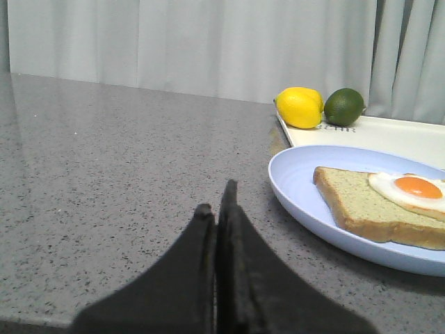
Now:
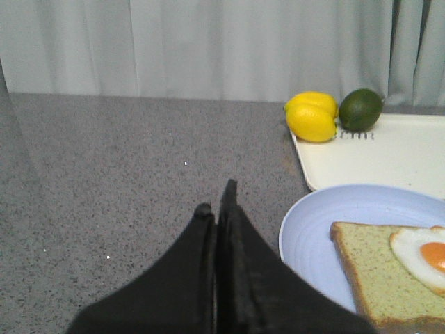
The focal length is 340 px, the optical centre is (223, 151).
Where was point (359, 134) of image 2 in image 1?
[341, 128]
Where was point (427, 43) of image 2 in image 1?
[405, 57]
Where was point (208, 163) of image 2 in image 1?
[202, 132]
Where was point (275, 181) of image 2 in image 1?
[264, 148]
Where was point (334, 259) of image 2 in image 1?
[317, 196]
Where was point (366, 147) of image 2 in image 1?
[348, 135]
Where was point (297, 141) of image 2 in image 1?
[286, 125]
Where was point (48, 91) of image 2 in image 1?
[50, 75]
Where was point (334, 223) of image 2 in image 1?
[317, 167]
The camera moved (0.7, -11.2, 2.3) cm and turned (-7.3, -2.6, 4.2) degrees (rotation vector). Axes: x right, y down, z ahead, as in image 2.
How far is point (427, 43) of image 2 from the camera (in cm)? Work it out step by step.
Match in image 1: (405, 57)
Lens distortion: small
Without the rotation = (405, 57) rotated by (7.3, 2.6, -4.2) degrees = (425, -10)
Disparity in y = -10 − 43 = -53 px
Pixels from centre = -10 − 151 = -161 px
Depth = (focal length × move down − pixels from centre × move ahead) ÷ disparity = (340 × (-11.2) − (-161) × 2.3) ÷ (-53) = (-3808 − (-370.3)) ÷ (-53) = -3437.7 ÷ (-53) = 64.9 cm
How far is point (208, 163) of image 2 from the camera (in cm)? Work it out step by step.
Match in image 1: (202, 132)
Lens distortion: small
Without the rotation = (202, 132) rotated by (7.3, 2.6, -4.2) degrees = (214, 89)
Disparity in y = 89 − 163 = -74 px
Pixels from centre = 89 − 151 = -62 px
Depth = (focal length × move down − pixels from centre × move ahead) ÷ disparity = (340 × (-11.2) − (-62) × 2.3) ÷ (-74) = (-3808 − (-142.6)) ÷ (-74) = -3665.4 ÷ (-74) = 49.5 cm
